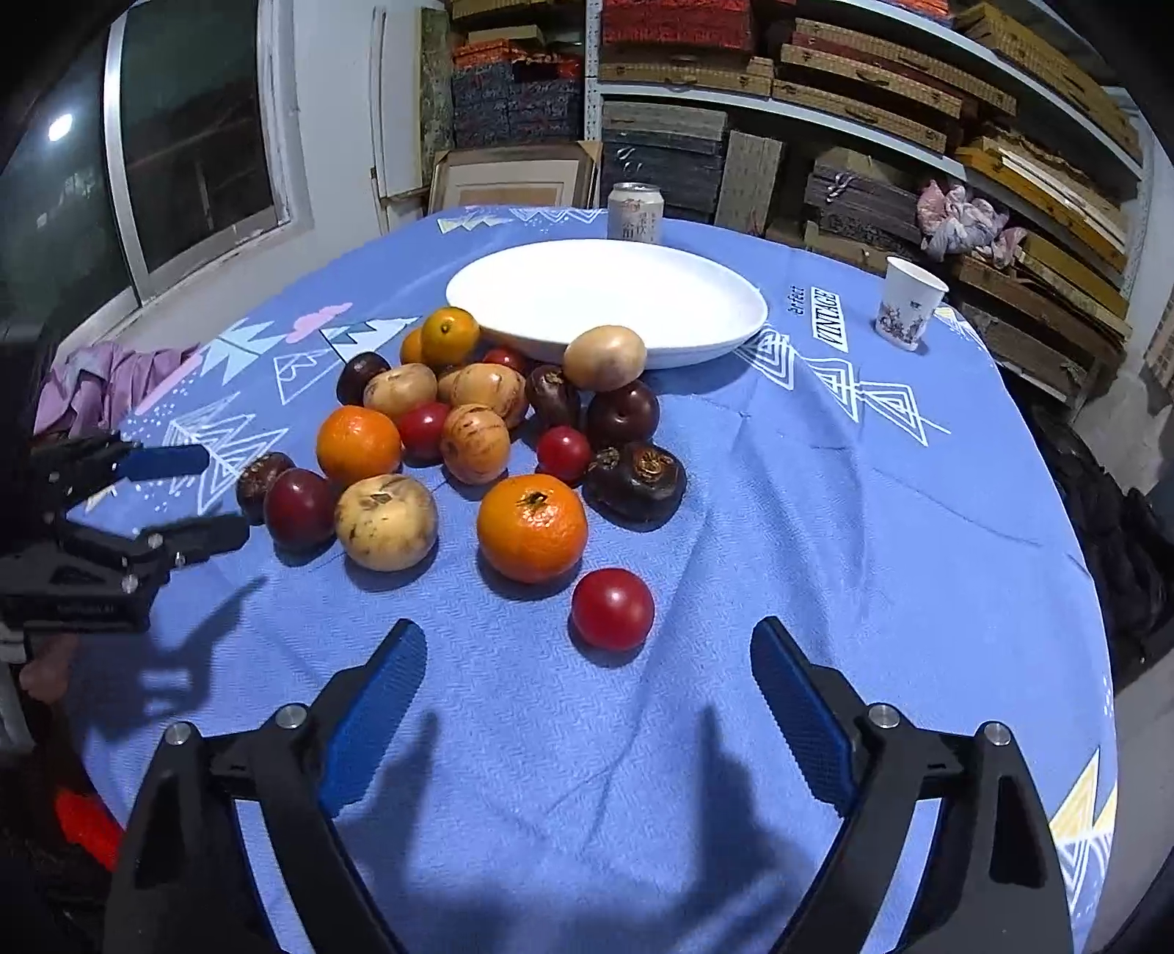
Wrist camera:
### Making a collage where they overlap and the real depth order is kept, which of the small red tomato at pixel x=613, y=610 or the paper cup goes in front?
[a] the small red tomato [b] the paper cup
[a] the small red tomato

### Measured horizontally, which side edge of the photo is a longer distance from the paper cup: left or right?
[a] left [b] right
[a] left

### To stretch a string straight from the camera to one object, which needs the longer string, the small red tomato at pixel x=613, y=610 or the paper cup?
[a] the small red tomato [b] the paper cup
[b] the paper cup

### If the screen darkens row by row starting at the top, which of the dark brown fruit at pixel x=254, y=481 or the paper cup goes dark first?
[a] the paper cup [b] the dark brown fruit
[a] the paper cup

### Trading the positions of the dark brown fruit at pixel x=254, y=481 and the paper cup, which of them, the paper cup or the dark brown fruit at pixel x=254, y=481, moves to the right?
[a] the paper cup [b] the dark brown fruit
[b] the dark brown fruit

